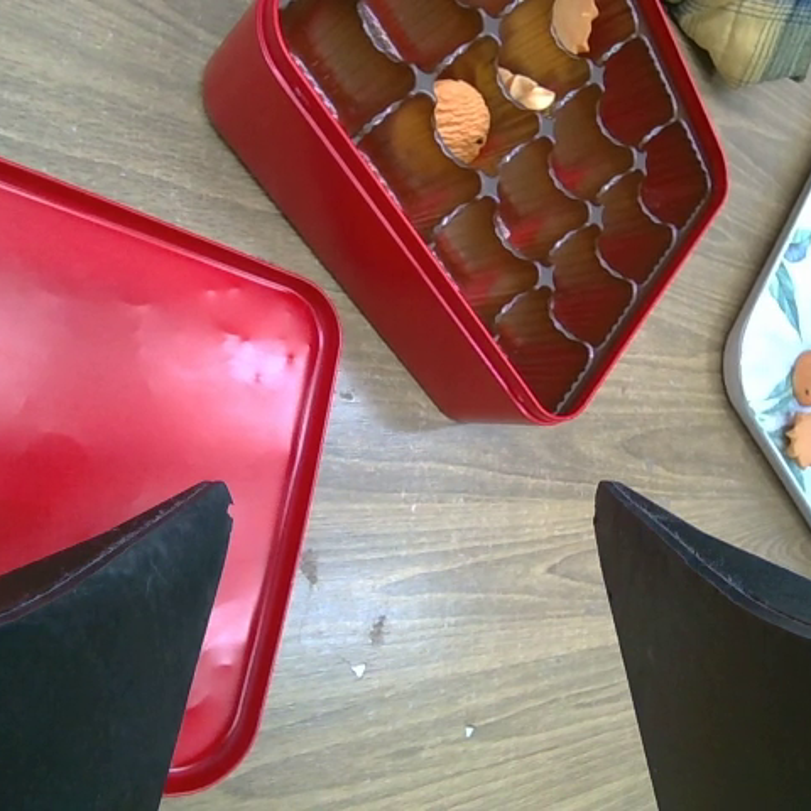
Question: Drawing a vertical line through the gridded insert, how many of the red lid and the gridded insert lie strictly to its right in the picture: none or one?
Answer: none

Question: To crop the gridded insert out of this picture while leaving the red lid in, which edge, right or left, should the crop come from?
Answer: right

Question: Which side edge of the image is the plaid cloth located at x=759, y=41 close to, left or right?
Answer: right

Question: Sweeping a ruler's edge top-to-bottom across the picture, which object does it meet first, the gridded insert or the red lid?
Answer: the gridded insert

